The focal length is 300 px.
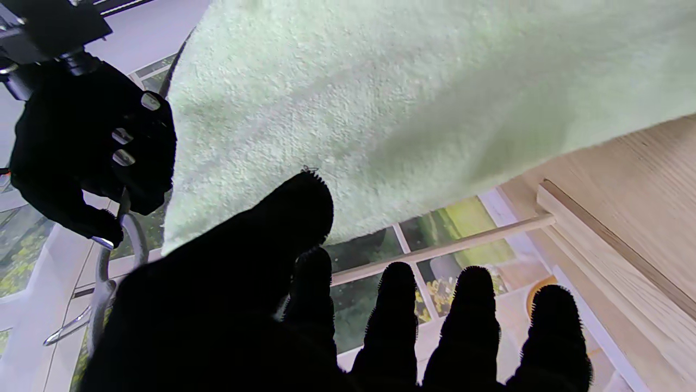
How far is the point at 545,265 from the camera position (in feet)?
1.728

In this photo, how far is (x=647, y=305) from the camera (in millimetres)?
306

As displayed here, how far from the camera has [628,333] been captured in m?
0.355

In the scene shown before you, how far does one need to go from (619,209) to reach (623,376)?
0.926 feet

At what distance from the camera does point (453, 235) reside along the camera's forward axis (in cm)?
58.6

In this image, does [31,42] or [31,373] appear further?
[31,373]

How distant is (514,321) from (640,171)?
12.47 inches

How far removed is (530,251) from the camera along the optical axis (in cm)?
55.2

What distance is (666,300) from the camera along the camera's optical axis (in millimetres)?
280

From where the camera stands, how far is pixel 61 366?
1.589 feet

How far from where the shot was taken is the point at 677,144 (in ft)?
0.729

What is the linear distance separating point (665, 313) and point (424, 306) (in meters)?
0.296

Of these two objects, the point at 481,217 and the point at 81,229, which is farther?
the point at 481,217

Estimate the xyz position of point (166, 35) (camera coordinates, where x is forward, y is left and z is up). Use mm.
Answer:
(1080, 698, 594)

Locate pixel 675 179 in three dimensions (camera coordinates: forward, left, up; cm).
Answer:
(23.3, -25.6, 1.4)

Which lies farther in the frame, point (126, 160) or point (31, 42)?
point (126, 160)

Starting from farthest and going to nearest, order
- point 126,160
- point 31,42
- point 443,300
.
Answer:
point 443,300 → point 126,160 → point 31,42

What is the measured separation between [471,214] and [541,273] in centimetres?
15.9

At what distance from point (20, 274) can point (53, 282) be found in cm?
8.5

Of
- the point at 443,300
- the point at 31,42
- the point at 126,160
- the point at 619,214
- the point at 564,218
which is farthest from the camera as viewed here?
the point at 443,300

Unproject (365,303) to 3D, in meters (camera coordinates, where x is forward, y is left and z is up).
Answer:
(0.501, -0.016, -0.178)

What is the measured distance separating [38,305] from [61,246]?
0.443 ft

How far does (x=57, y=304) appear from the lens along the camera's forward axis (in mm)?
554
